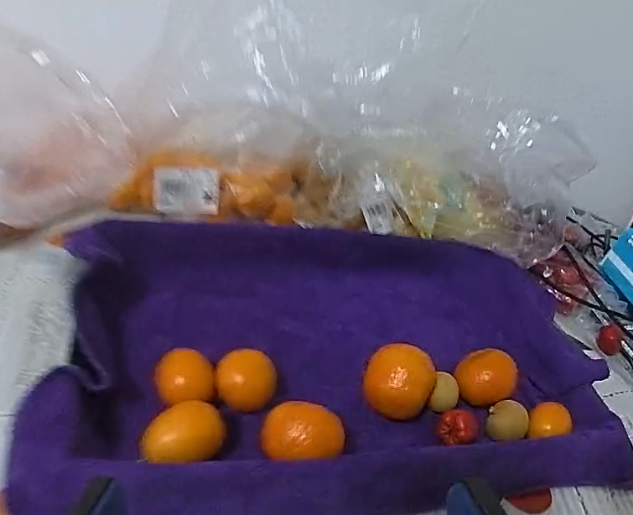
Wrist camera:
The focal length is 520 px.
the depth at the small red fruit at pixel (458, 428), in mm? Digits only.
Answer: 277
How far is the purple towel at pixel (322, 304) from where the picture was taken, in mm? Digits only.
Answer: 374
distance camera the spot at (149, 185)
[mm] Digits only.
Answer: 421
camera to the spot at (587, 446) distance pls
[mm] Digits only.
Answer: 269
